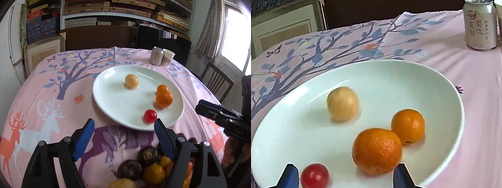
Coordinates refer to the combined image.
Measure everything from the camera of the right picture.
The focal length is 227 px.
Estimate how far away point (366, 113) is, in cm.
30.0
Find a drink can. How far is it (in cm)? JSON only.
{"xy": [479, 24], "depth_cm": 32.2}
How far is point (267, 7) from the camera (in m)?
1.420
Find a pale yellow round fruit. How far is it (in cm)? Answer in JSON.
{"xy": [343, 104], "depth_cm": 28.4}
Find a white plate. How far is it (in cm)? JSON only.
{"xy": [432, 154], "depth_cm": 20.7}
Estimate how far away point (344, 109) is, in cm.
28.5
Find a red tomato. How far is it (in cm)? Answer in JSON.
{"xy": [314, 178], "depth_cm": 20.6}
